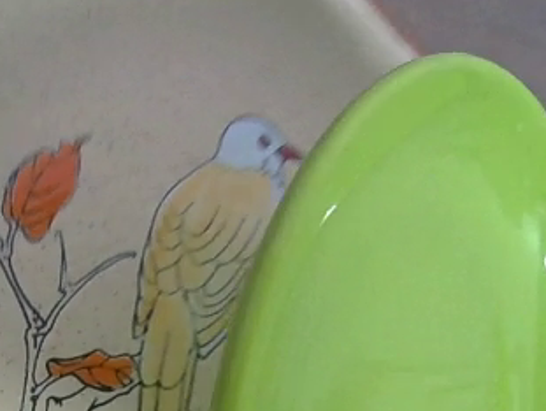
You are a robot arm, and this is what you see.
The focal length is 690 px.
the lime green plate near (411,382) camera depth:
14.5 centimeters
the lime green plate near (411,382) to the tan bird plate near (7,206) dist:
9.5 centimeters
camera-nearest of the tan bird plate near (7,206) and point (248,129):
the tan bird plate near (7,206)
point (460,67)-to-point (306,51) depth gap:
6.7 centimeters
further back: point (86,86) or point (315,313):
point (86,86)
